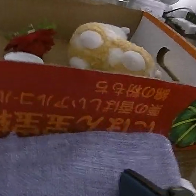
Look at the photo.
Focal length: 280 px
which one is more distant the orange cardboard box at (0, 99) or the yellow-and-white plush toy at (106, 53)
The yellow-and-white plush toy
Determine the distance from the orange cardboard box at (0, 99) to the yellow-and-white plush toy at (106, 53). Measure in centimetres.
15.4 cm
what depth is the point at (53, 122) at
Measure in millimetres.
194 mm
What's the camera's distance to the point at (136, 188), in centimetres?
13.6 cm
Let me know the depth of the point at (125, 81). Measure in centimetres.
18.9 cm
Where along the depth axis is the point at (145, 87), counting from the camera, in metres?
0.196 m
